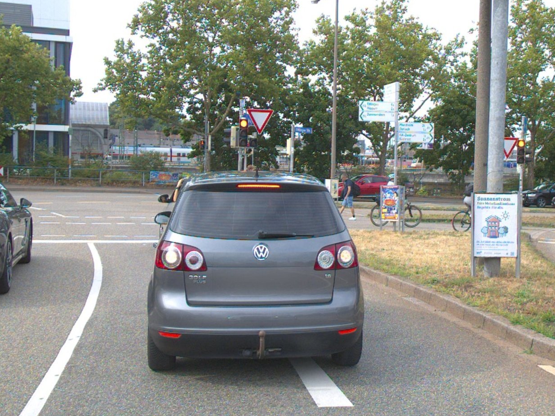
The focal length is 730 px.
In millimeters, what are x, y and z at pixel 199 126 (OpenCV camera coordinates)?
(-5190, -5194, 48445)

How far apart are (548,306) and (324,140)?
39.5 m

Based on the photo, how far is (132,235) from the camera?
17.9 m

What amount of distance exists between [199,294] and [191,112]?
41.7m

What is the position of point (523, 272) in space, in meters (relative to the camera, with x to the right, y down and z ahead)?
(3.47, 0.87, 10.09)

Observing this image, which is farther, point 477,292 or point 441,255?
point 441,255

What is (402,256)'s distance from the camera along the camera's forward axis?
12.6 meters

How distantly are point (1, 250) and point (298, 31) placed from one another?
119 ft

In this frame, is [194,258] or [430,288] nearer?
[194,258]

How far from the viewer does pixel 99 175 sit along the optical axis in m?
43.7

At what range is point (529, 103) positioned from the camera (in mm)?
48645

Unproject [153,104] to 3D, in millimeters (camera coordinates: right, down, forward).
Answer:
(-7203, -5742, 42510)

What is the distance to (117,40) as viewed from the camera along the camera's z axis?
4370cm

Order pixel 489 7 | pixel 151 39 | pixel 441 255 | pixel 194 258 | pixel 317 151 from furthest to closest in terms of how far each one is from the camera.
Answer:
pixel 317 151 > pixel 151 39 > pixel 441 255 > pixel 489 7 > pixel 194 258

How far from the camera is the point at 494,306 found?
778 cm

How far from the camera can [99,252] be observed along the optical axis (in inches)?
554

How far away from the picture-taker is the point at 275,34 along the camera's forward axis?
1634 inches

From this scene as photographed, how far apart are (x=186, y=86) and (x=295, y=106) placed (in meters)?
7.06

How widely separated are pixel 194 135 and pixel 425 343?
43169 mm

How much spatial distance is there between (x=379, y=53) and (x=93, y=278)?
40.3 metres

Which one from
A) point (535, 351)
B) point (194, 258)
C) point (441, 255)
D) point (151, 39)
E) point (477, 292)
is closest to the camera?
point (194, 258)

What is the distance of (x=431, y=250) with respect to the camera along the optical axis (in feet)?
45.4

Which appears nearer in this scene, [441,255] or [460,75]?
[441,255]
